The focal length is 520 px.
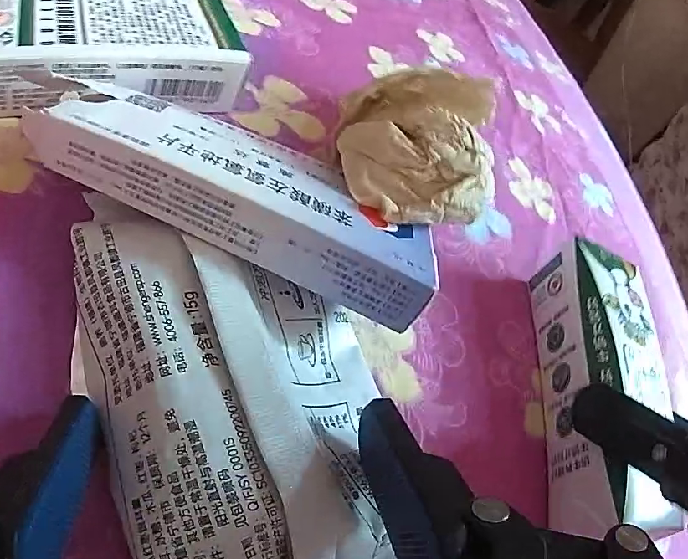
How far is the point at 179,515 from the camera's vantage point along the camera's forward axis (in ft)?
0.317

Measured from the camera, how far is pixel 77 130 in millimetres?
112

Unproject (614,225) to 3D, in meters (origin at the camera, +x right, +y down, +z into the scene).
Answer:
(0.183, -0.035, 0.309)

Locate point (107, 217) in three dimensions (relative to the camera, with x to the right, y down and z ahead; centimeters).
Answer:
(-6.4, -1.7, 13.0)

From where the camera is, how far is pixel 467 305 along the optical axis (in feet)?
0.646

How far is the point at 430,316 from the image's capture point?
184 millimetres

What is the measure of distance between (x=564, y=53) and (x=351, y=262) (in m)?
1.455

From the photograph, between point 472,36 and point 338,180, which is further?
point 472,36

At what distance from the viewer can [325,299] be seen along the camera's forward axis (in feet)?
0.486

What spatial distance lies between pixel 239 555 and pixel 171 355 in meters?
0.047

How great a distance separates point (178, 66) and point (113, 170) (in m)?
0.062

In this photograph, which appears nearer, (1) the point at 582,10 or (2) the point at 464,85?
(2) the point at 464,85

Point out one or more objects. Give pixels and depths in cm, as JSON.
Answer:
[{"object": "carton", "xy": [595, 373], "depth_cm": 17.0}, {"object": "crumpled brown paper ball", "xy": [418, 149], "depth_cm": 14.2}, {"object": "green-and-white box", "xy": [101, 47], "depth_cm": 14.1}, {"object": "long white box", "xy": [235, 206], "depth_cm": 12.1}]

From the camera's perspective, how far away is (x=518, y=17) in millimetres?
465

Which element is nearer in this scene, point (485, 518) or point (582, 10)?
point (485, 518)

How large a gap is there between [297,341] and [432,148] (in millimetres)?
65

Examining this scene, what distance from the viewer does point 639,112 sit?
1.389 metres

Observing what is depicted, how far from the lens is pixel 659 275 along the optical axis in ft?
1.032
